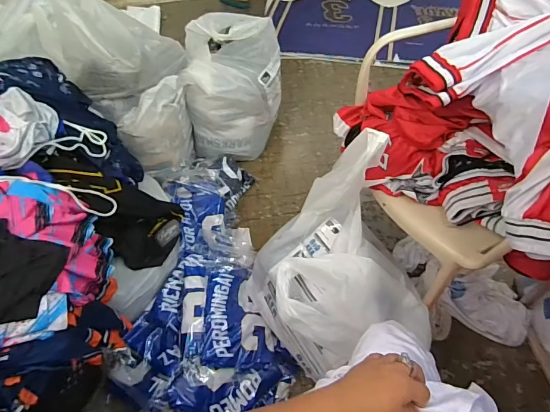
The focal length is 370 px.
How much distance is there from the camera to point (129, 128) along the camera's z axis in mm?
1237

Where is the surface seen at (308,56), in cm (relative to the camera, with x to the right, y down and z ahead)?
(17.3, -76.5, 191.4)

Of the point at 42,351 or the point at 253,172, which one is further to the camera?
the point at 253,172

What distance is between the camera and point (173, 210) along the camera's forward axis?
121.1 cm

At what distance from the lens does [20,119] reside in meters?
0.866

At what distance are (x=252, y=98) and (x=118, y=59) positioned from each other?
46.5 centimetres

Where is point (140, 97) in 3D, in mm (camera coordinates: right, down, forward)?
(-432, -346, 1195)

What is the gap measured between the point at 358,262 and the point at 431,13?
1875 millimetres

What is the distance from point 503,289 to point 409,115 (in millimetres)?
656

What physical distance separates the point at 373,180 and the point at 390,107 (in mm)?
186

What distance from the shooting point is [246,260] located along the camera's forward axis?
118.3cm

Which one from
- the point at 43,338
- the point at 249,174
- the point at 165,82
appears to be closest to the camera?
the point at 43,338

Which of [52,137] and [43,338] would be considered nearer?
[43,338]

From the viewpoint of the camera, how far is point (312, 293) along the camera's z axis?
0.884 metres

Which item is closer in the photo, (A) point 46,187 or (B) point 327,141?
(A) point 46,187

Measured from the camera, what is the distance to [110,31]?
1137mm

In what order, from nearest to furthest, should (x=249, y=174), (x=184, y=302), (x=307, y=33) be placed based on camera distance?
(x=184, y=302) < (x=249, y=174) < (x=307, y=33)

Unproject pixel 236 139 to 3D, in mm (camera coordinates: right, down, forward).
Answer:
(-151, -258, 1447)

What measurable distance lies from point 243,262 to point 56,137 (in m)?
0.615

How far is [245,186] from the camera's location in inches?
57.76

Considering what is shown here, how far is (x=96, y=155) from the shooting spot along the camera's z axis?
1.021 meters

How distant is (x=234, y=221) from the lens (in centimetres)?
134.4

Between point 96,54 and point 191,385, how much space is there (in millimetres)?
950
